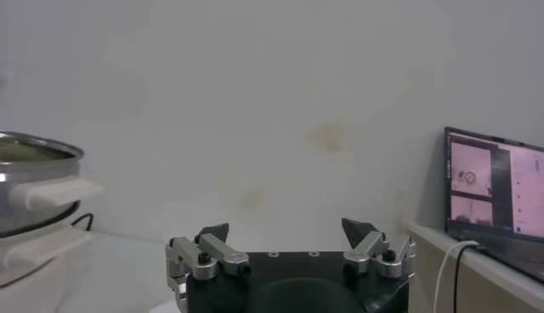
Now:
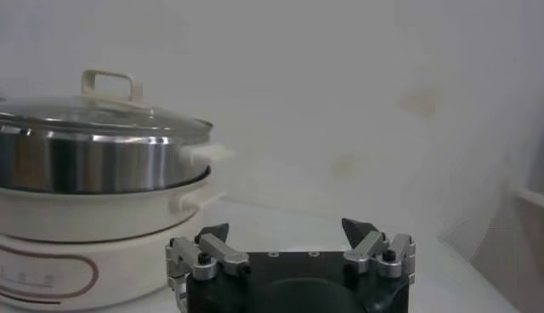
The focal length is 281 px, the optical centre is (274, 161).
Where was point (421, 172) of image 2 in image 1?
[326, 206]
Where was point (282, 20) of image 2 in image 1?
[193, 46]
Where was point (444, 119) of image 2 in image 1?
[347, 156]
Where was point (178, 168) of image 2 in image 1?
[7, 213]
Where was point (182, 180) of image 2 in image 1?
[14, 228]
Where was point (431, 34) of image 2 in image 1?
[335, 76]
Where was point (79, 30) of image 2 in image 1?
out of view
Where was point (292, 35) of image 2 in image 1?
[203, 62]
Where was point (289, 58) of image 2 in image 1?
[198, 85]
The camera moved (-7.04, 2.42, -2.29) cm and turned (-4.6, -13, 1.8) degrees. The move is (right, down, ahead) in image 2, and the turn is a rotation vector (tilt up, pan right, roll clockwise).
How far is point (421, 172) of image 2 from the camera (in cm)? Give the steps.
In image 1: (326, 206)
Lens distortion: small
Without the rotation = (326, 206) rotated by (4.6, 13, -1.8) degrees = (396, 183)
Shift in x = 396 - 421 = -25 px
Pixels from centre = 396 - 274 = 122 px
Depth = (focal length * move right - pixels from centre * move ahead) / shift = (281 * (-7.04) - 122 * (-2.29)) / (-25) = (-1978.24 - (-279.38)) / (-25) = -1698.86 / (-25) = 68.0 cm
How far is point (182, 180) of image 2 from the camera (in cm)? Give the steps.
In image 1: (14, 228)
Lens distortion: small
Without the rotation = (14, 228) rotated by (4.6, 13, -1.8) degrees = (117, 202)
Shift in x = 117 - 182 = -65 px
Pixels from centre = 117 - 274 = -157 px
Depth = (focal length * move right - pixels from centre * move ahead) / shift = (281 * (-7.04) - (-157) * (-2.29)) / (-65) = (-1978.24 - 359.53) / (-65) = -2337.77 / (-65) = 36.0 cm
